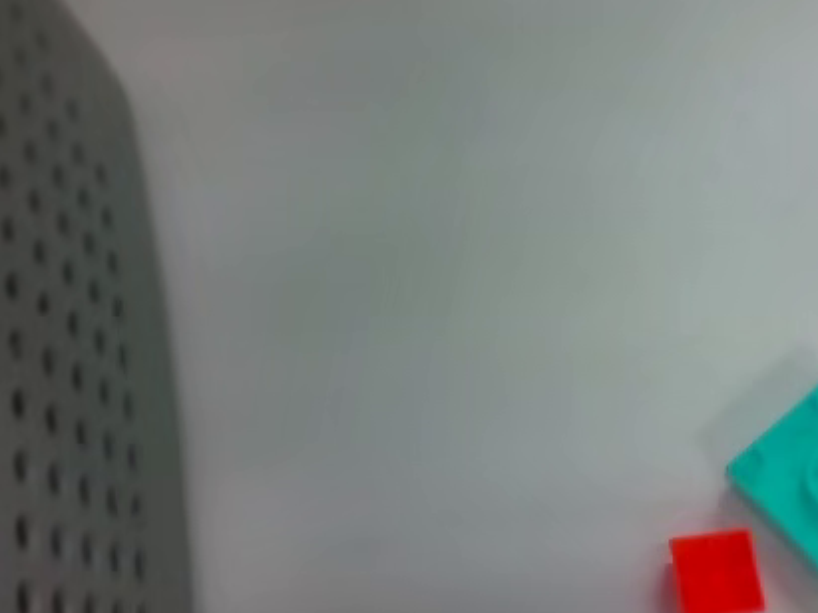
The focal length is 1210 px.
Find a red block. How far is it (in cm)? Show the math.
Position in the image: (717, 572)
Opposite edges: (675, 581), (757, 569)
Size in pixels = sqrt((757 - 675)^2 + (581 - 569)^2) = 83 px
True size: about 1.6 cm
Distance from the camera = focal length * true size / size in pixels = 1210 * 1.6 / 83 = 23.3 cm
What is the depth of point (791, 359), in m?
0.254
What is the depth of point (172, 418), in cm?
25.9
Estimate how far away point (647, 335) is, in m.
0.261
